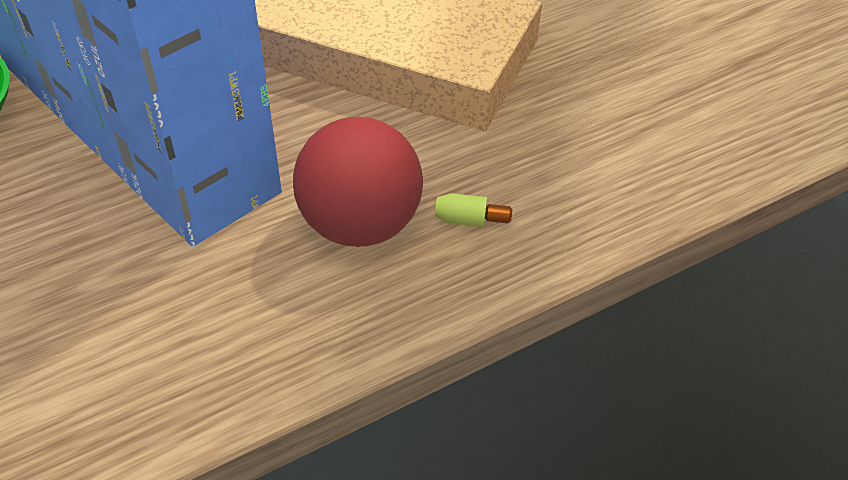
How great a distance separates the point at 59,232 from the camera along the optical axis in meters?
0.469

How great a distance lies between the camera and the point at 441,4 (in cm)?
55.7

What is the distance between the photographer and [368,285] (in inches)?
17.74

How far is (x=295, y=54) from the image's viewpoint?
1.784 ft

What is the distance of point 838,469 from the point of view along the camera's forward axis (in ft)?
4.655

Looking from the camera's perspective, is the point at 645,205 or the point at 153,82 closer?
the point at 153,82

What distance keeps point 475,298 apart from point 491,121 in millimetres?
132

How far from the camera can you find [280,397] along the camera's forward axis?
0.407m

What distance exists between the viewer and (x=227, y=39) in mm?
400

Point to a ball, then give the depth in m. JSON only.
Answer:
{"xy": [357, 181], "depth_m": 0.420}

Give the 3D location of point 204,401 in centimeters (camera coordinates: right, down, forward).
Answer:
(-9.9, 7.3, 40.5)

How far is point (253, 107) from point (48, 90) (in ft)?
0.498

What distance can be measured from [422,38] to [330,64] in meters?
0.057

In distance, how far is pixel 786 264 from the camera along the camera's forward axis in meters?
1.695

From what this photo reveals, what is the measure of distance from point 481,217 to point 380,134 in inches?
2.89

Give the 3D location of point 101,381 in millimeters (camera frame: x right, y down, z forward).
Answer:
(-147, 65, 411)

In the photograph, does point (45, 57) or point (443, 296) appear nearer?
point (443, 296)

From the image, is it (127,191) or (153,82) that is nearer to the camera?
(153,82)
